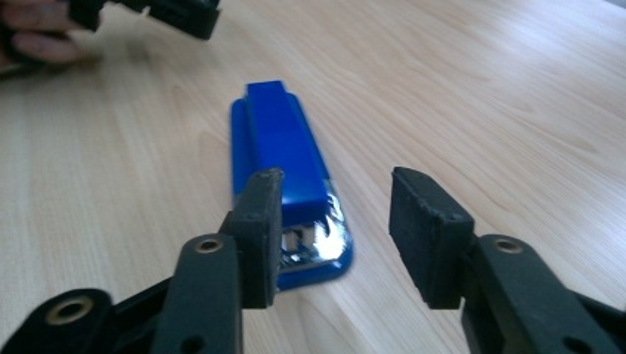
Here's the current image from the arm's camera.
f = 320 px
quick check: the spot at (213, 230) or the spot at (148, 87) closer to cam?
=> spot at (213, 230)
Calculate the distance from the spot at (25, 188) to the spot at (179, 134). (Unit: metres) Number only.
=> 0.091
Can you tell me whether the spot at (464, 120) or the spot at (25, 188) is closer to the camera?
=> spot at (25, 188)
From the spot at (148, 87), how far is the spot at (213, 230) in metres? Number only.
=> 0.142
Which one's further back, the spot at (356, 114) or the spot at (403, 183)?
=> spot at (356, 114)
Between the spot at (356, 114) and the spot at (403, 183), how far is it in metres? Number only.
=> 0.152
